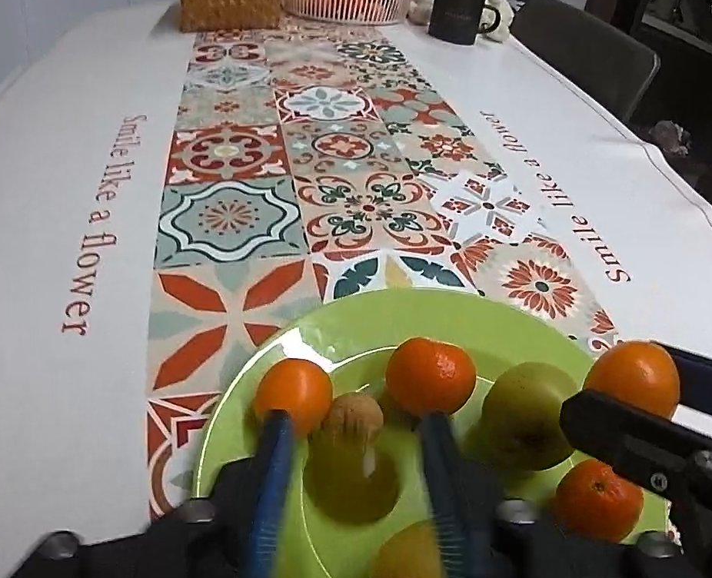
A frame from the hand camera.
**Question:** Report the depth difference of the surface at (136, 98) with respect to the surface at (352, 202).
A) 100 millimetres
B) 177 millimetres
**Answer:** A

**Question:** What depth would a depth sensor at the camera report for the surface at (616, 154)?
A) 167 millimetres
B) 497 millimetres
C) 857 millimetres
D) 288 millimetres
**Answer:** B

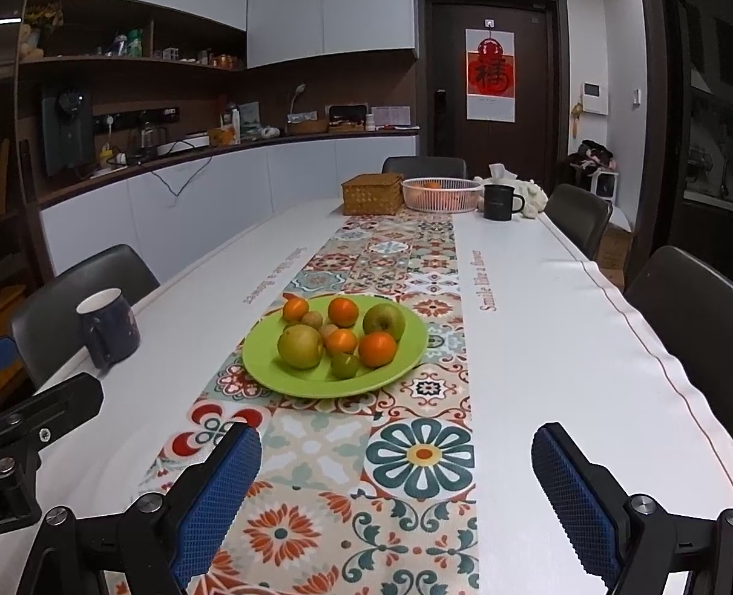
**Question:** Report the depth difference of the surface at (194, 216) with respect to the surface at (268, 584).
A) 2319 millimetres
B) 1297 millimetres
**Answer:** B

**Question:** What depth would a depth sensor at the camera report for the surface at (657, 454)?
A) 248 millimetres
B) 140 millimetres
**Answer:** A

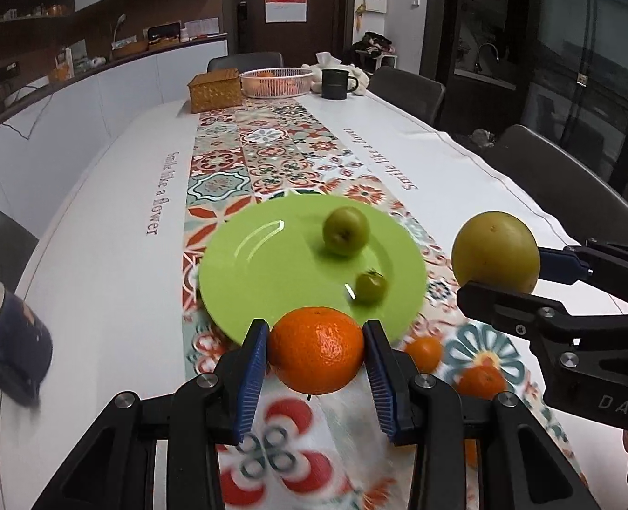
**Question:** Report the depth difference of the surface at (335, 51) with respect to the surface at (152, 41).
A) 691 millimetres
B) 1615 millimetres
C) 1057 millimetres
**Answer:** A

**Question:** What depth would a depth sensor at the camera report for the surface at (287, 476)?
A) 153 millimetres
B) 108 millimetres
**Answer:** A

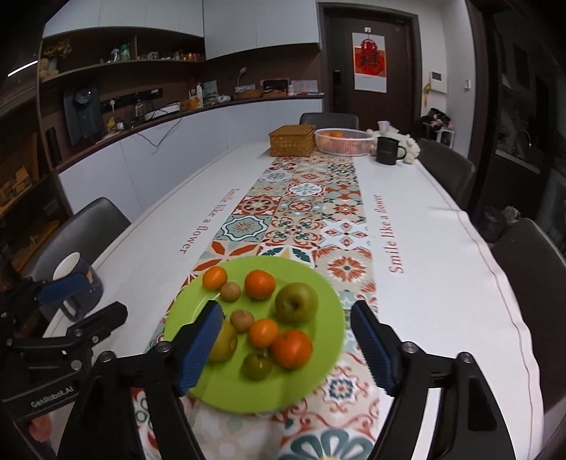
**Question:** Report the depth difference of the surface at (449, 127) with respect to the surface at (150, 120).
A) 185 millimetres
B) 611 millimetres
C) 336 millimetres
**Answer:** C

**Question:** What depth would a depth sensor at the camera report for the surface at (115, 154)?
A) 379 millimetres
B) 186 millimetres
C) 1572 millimetres
D) 772 millimetres
**Answer:** D

